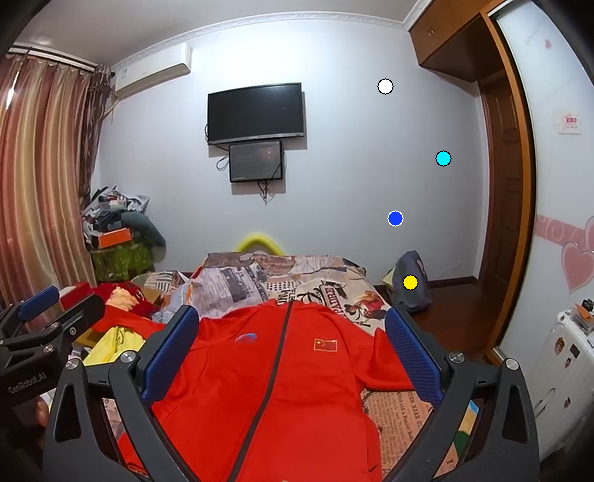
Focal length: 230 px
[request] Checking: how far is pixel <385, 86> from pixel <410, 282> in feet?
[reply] 5.2 ft or so.
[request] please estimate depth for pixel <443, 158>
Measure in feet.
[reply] About 5.0 ft.
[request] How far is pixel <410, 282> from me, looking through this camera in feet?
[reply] Estimated at 5.0 ft.
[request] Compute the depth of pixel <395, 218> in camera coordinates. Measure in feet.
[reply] Maybe 5.5 ft.
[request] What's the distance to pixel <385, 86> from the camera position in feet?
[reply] Roughly 4.6 ft.
